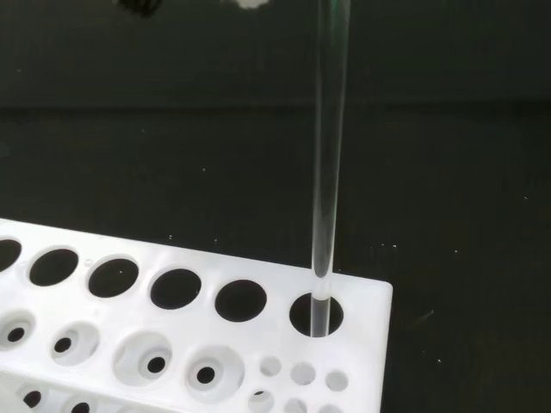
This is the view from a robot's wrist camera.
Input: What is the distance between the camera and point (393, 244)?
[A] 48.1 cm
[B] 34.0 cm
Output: [B]
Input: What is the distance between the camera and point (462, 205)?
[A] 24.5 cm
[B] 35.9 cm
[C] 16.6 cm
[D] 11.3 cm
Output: [B]
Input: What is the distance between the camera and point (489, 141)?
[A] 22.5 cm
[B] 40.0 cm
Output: [B]
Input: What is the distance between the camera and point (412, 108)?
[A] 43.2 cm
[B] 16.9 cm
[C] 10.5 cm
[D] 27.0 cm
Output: [A]
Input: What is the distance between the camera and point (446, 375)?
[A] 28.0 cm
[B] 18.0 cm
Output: [A]
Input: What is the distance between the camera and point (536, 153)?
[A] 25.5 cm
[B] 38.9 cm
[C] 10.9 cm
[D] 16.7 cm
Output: [B]
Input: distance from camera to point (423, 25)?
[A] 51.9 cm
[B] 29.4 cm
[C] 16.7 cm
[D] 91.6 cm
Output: [A]
